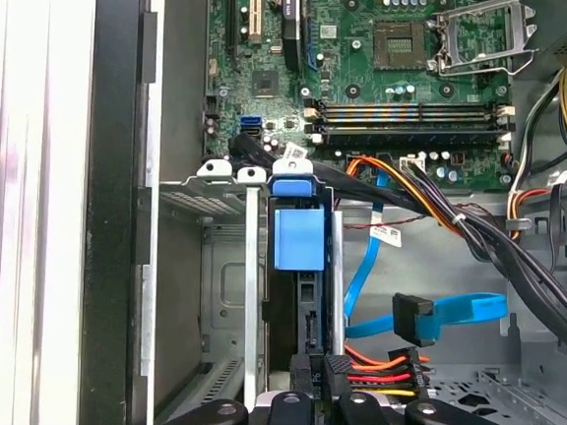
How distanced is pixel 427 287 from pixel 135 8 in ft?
0.90

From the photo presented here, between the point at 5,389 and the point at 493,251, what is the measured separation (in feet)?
1.30

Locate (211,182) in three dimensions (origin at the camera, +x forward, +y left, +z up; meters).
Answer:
(0.184, 0.034, 0.014)

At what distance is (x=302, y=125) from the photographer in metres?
0.32

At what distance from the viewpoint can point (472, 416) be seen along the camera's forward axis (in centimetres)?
10.2

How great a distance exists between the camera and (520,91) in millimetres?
318

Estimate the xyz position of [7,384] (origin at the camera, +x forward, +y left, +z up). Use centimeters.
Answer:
(32.8, 23.3, -14.5)

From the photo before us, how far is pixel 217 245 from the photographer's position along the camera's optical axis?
325 millimetres

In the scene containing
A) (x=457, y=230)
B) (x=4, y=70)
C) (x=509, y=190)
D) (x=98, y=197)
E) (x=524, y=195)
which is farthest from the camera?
(x=4, y=70)

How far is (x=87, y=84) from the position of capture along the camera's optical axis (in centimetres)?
35.3

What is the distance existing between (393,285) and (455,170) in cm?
10.4

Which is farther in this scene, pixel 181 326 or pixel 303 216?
pixel 181 326

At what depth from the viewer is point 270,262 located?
17.0 cm

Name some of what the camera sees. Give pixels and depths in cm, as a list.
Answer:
- grey metal drive cage (226, 189): 19.4 cm

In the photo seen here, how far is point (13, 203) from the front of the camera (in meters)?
0.34

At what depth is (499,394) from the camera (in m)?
0.26

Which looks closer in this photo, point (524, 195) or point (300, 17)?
point (300, 17)

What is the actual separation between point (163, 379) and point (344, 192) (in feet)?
0.50
